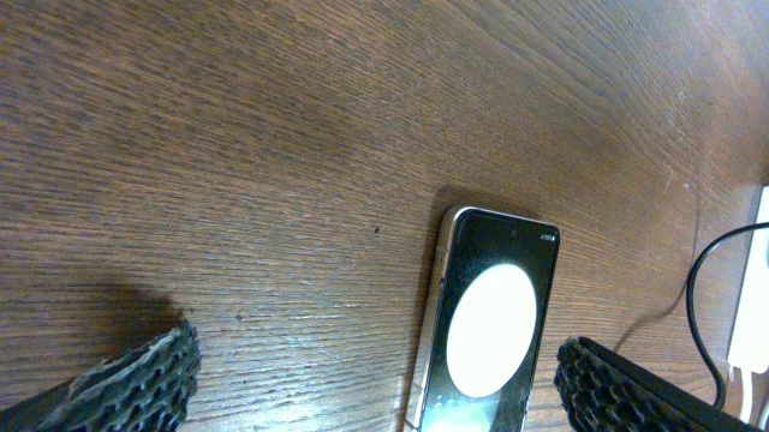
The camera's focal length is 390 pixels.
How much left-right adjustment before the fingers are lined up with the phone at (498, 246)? 4.5 cm to the right
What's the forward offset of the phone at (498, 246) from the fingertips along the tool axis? approximately 6.2 cm
